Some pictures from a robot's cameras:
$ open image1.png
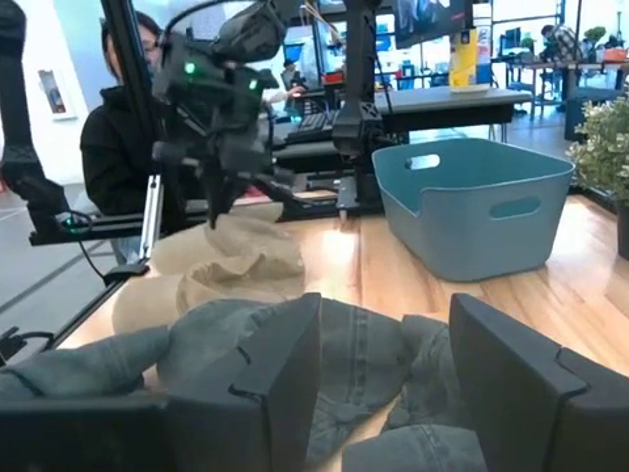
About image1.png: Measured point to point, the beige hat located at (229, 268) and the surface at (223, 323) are 10.9 cm apart.
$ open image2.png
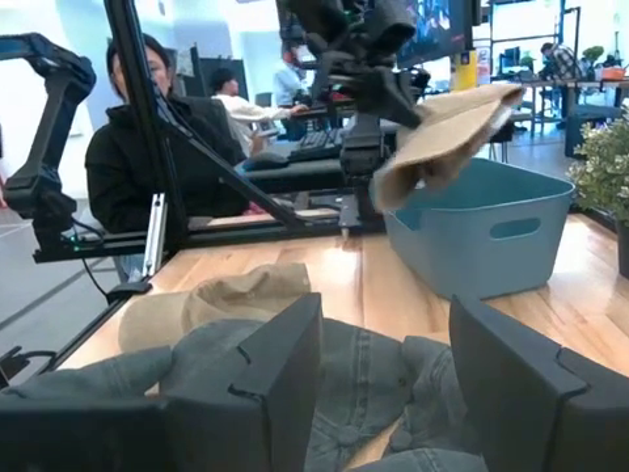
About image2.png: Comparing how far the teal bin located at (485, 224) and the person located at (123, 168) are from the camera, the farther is the person.
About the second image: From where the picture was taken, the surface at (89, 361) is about 49.0 cm away.
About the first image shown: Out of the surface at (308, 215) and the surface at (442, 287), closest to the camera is the surface at (442, 287).
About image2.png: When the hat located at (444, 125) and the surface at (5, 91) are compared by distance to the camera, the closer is the hat located at (444, 125).
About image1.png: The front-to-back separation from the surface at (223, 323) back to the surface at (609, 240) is 13.4 cm.
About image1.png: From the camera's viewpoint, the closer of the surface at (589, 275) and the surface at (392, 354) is the surface at (392, 354).
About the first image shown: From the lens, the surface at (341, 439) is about 30.2 cm away.
